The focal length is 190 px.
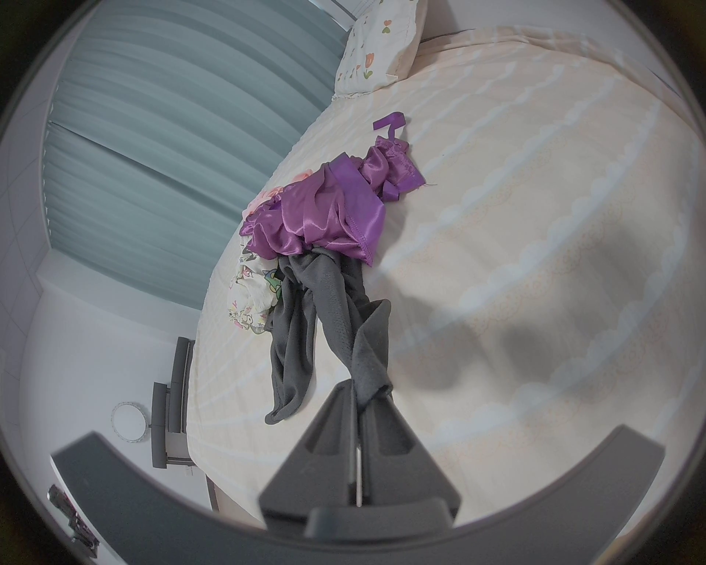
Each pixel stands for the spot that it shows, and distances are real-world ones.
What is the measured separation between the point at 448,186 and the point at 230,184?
164.8 centimetres

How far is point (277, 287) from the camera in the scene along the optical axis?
0.857ft

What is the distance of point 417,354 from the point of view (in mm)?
139

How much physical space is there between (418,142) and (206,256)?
7.217ft

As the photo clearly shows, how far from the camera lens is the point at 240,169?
1.175 metres

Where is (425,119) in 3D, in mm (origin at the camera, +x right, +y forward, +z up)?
(113, 225, 250)

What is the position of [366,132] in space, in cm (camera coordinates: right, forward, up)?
(2.9, 33.1, 31.1)

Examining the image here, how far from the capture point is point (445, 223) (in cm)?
15.9

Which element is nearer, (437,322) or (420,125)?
(437,322)

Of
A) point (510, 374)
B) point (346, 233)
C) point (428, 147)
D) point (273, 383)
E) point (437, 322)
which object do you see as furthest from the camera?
point (273, 383)

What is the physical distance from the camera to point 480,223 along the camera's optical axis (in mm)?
136

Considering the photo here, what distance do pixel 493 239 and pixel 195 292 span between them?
114.01 inches

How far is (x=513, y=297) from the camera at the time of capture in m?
0.104

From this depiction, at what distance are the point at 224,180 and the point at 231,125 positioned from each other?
0.427 m

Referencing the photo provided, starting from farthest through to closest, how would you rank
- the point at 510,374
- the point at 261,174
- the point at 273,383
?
the point at 261,174, the point at 273,383, the point at 510,374

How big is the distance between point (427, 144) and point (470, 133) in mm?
57

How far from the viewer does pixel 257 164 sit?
1.189 m

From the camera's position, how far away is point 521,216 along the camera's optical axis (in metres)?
0.112

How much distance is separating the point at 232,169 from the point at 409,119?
1465 millimetres

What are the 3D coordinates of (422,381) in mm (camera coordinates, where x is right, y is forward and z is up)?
(53, 128, -73)

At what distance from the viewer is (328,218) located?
0.584ft

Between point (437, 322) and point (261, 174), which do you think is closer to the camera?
point (437, 322)

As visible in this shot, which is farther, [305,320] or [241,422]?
[241,422]
